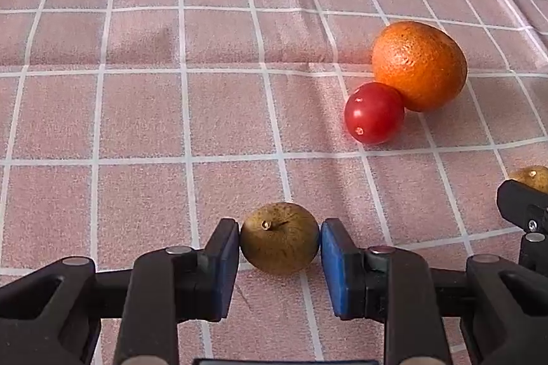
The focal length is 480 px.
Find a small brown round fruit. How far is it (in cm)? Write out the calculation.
Location: (277, 233)
Opposite edges: (279, 202), (279, 275)
Span in the image = 275 − 202 = 73 px
Real span ≈ 2.4 cm
Distance = focal length × real span ÷ span in the image = 480 × 2.4 ÷ 73 = 15.8 cm
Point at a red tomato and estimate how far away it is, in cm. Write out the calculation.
Location: (376, 110)
Opposite edges: (374, 82), (374, 144)
Span in the image = 144 − 82 = 62 px
Real span ≈ 2.8 cm
Distance = focal length × real span ÷ span in the image = 480 × 2.8 ÷ 62 = 21.7 cm
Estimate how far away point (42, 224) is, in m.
0.161
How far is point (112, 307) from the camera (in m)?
0.092
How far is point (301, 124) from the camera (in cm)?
21.4
